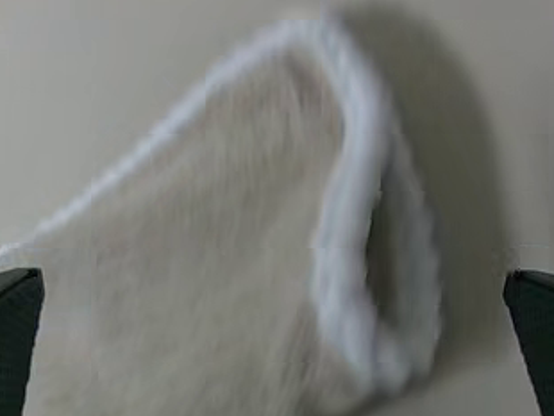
How far apart are the spot at pixel x=308, y=91 and the spot at pixel x=156, y=256 in real space, point to point? (in centimeters)
Answer: 6.1
I want to know how far the spot at pixel x=215, y=108 is from the spot at pixel x=158, y=177. (in centimeters)
Answer: 2.6
I'd like to know the distance between the spot at pixel x=27, y=352 and the spot at pixel x=229, y=72. (in centimeters)
Answer: 12.6
